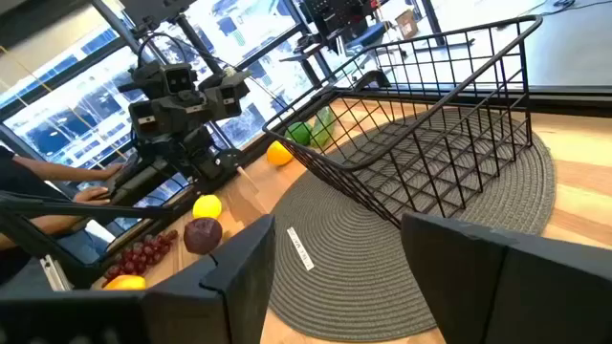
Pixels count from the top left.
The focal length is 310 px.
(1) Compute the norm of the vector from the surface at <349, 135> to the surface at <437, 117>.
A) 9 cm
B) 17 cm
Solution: B) 17 cm
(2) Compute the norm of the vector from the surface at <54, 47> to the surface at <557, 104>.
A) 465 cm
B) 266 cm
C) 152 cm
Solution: A) 465 cm
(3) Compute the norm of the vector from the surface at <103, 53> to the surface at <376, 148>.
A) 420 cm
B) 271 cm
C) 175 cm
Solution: A) 420 cm
